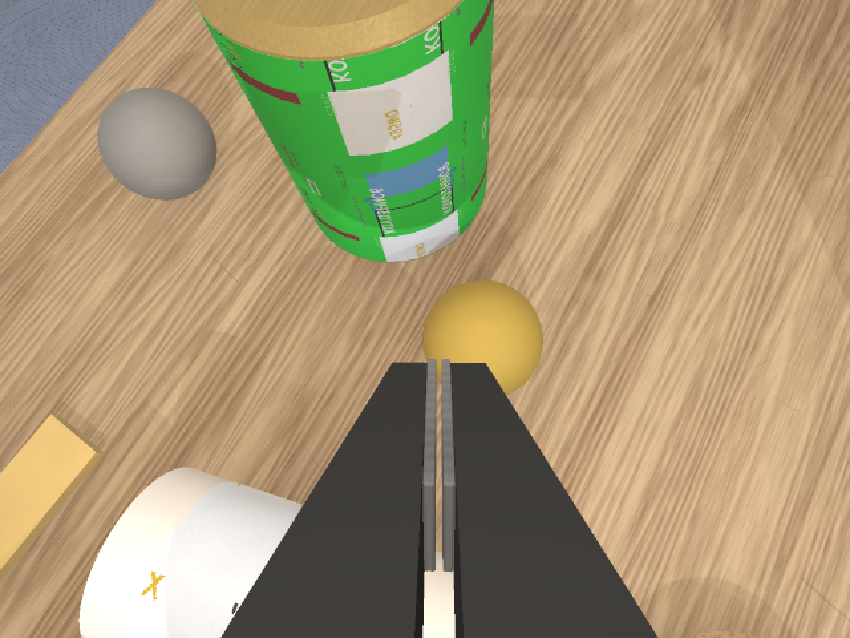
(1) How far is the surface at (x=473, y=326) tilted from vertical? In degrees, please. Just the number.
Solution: 81
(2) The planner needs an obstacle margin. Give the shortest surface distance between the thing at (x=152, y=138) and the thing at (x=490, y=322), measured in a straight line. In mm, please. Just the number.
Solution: 110
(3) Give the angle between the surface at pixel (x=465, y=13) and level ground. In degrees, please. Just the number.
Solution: 90
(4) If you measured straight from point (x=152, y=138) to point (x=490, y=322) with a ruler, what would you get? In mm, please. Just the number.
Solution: 141
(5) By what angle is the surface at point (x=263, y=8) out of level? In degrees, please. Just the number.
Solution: 0
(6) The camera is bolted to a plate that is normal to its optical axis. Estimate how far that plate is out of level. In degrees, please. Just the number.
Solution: 20
